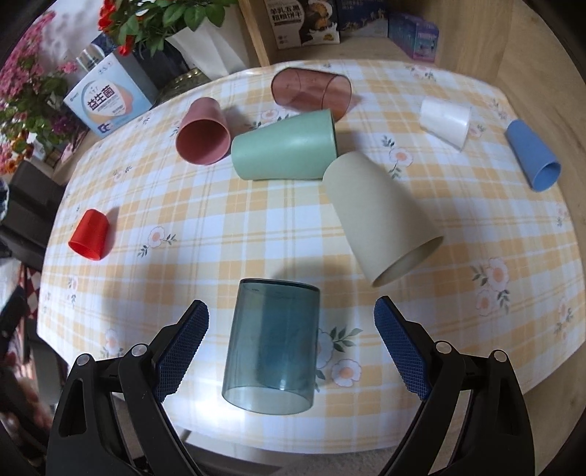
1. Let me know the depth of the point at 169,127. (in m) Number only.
0.358
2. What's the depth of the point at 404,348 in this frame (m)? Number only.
0.077
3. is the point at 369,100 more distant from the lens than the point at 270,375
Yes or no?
Yes.
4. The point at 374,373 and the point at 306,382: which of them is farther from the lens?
point at 374,373
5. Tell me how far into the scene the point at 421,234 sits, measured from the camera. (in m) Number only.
0.132
